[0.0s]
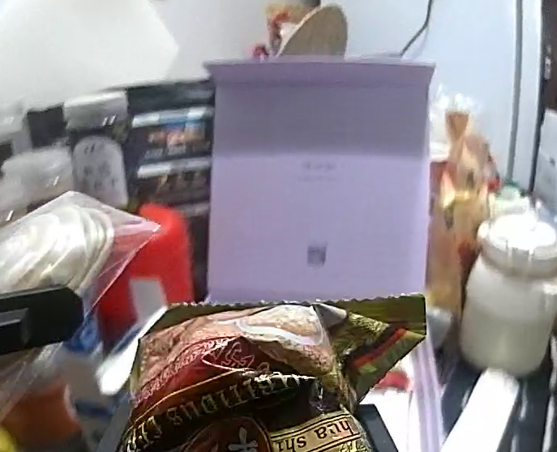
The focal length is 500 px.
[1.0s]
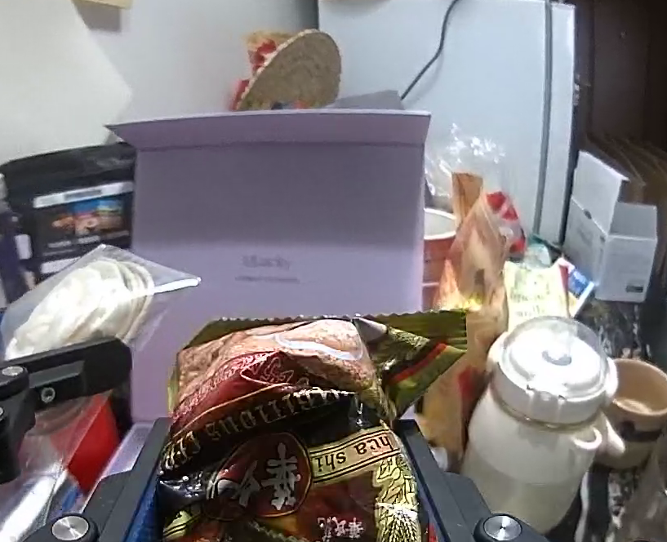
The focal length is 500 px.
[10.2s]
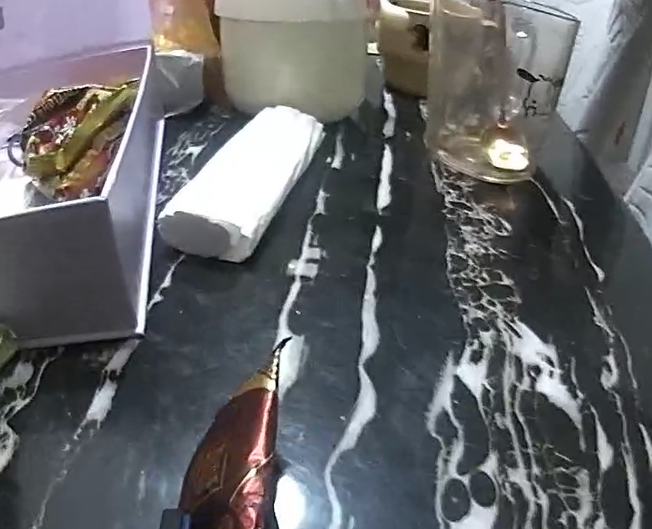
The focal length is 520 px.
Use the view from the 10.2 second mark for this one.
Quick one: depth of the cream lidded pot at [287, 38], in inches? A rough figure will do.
11 in.
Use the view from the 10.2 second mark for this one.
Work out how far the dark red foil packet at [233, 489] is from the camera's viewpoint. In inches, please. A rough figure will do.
4 in.
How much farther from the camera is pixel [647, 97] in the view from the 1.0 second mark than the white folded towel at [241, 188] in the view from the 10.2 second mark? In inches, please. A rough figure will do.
107 in.
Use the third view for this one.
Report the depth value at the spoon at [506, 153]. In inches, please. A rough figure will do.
11 in.
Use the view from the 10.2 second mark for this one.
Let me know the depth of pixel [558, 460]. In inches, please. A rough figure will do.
6 in.
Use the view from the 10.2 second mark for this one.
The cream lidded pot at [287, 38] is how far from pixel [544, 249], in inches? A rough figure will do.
7 in.
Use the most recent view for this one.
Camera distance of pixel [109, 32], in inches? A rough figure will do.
12 in.
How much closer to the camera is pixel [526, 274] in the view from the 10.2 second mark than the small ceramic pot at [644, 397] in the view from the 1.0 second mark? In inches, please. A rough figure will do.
7 in.
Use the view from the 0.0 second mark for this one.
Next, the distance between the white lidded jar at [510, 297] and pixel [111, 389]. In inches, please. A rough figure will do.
14 in.
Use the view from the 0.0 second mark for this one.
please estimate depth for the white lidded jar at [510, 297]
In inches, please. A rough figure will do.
16 in.
